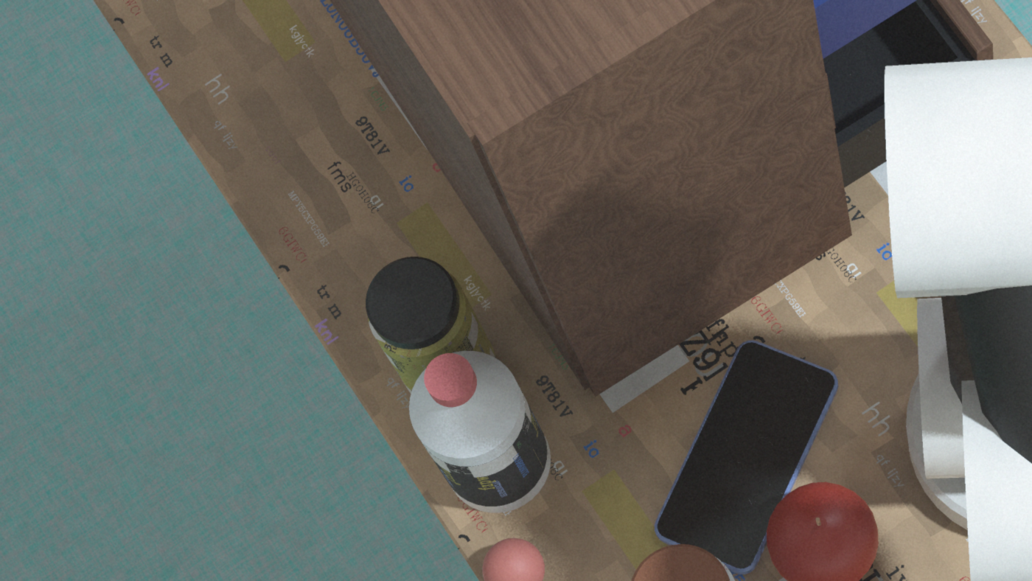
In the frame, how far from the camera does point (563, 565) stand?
75.14 inches

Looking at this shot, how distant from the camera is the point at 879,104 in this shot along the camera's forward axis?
1963 mm

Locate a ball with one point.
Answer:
(513, 562)

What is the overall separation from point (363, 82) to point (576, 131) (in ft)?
1.56

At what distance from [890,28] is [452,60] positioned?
0.50 m

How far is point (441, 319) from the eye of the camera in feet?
6.01

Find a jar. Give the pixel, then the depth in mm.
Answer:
(421, 315), 1836 mm

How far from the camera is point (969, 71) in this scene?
137.4 cm

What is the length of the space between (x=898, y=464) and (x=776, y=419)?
0.08 metres

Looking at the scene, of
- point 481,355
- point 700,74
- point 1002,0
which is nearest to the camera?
point 700,74

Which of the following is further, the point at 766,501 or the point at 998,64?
the point at 766,501

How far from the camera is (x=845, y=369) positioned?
75.69 inches

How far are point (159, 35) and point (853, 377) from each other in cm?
55.3

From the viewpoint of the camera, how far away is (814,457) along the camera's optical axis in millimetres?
1906

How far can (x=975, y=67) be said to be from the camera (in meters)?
1.38

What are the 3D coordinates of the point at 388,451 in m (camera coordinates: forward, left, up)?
(2.899, 0.125, -0.157)

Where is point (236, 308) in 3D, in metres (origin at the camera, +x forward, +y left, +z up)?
(2.979, 0.281, -0.018)

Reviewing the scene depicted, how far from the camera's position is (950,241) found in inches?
53.40

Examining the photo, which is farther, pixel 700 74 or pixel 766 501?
pixel 766 501
